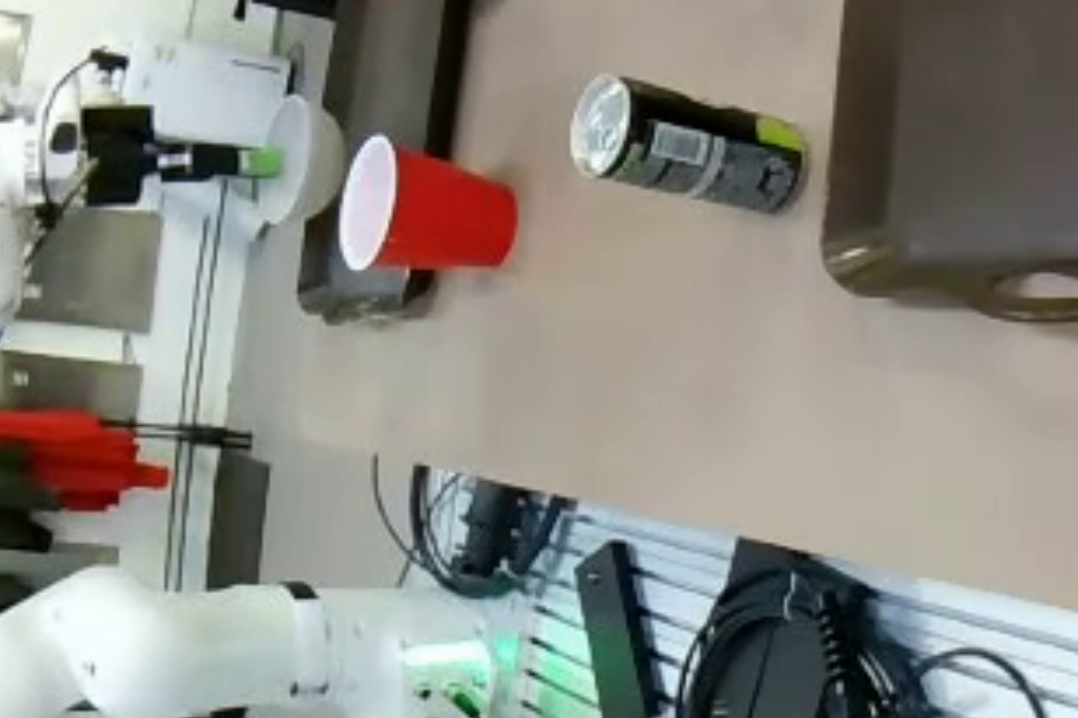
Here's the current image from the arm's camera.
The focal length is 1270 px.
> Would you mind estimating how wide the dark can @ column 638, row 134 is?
4.8 cm.
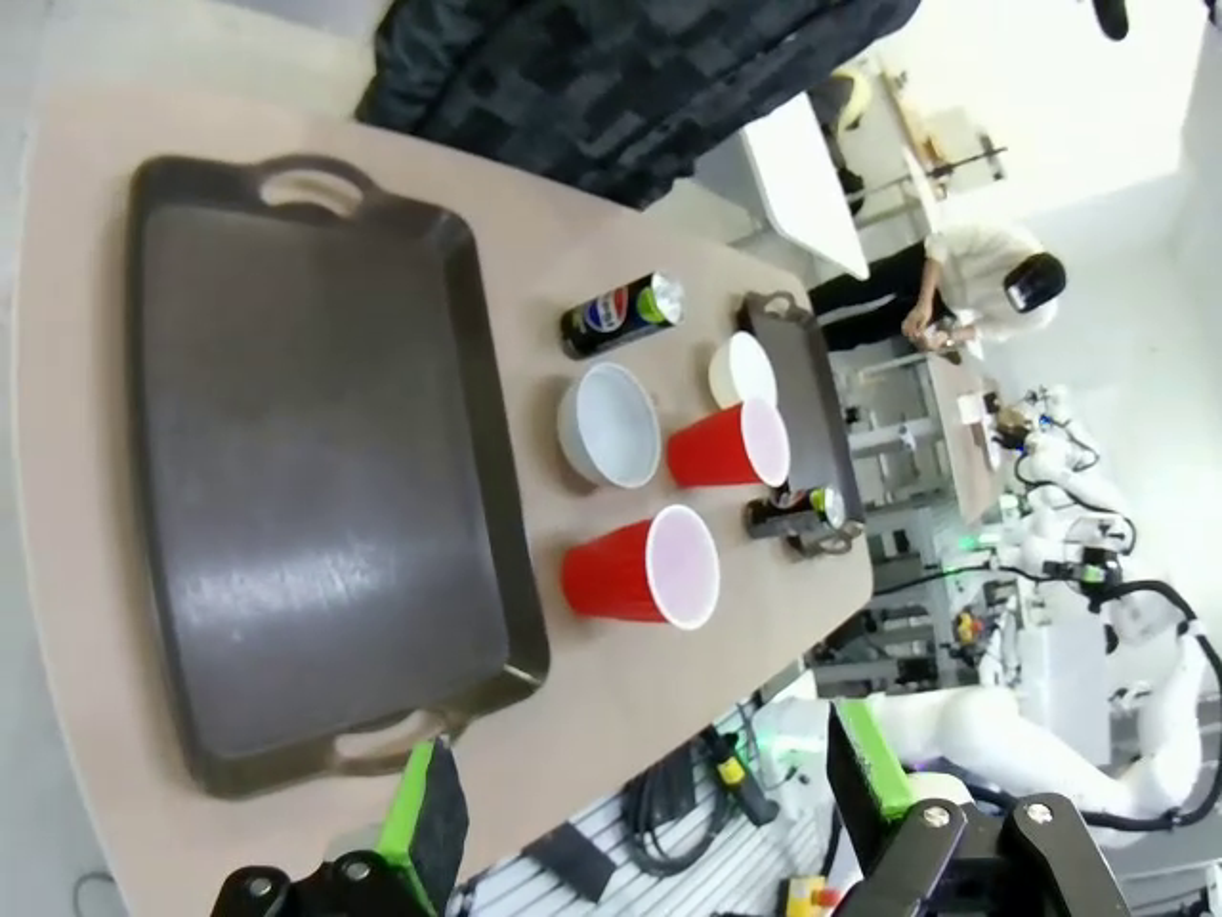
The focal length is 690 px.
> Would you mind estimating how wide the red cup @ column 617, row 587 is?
8.1 cm.
